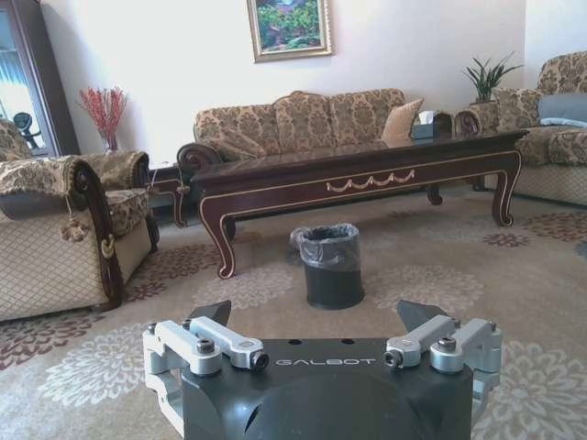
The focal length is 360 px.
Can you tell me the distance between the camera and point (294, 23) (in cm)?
351.4

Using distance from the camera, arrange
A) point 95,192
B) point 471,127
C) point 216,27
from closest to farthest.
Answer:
point 95,192, point 471,127, point 216,27

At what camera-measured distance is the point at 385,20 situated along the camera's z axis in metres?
3.646

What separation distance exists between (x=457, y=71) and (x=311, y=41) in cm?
161.7

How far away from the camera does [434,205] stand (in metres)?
2.644

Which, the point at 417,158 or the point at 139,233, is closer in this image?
the point at 417,158

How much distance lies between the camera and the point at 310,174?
5.644 feet

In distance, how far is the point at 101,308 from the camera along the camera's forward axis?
61.48 inches

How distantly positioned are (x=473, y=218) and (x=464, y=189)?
0.947 metres

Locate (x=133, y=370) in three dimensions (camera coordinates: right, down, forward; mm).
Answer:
(-503, 453, 1113)

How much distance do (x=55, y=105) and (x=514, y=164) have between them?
354.3 centimetres

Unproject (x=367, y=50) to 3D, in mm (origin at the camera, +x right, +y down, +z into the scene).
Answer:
(736, -1787, 3686)

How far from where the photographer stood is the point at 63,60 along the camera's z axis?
3.276 metres

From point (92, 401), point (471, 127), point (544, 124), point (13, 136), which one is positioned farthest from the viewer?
point (471, 127)

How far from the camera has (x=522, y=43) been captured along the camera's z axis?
3.917 meters

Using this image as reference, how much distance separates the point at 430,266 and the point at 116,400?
1.282 meters

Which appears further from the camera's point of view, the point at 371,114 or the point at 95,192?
the point at 371,114

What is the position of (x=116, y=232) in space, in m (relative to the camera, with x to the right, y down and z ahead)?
(-0.838, 0.035, 1.688)

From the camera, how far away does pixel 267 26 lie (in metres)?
3.482

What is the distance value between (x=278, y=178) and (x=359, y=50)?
103.41 inches

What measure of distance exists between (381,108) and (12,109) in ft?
10.759

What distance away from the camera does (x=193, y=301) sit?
1.568 metres

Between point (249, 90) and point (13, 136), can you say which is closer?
point (13, 136)
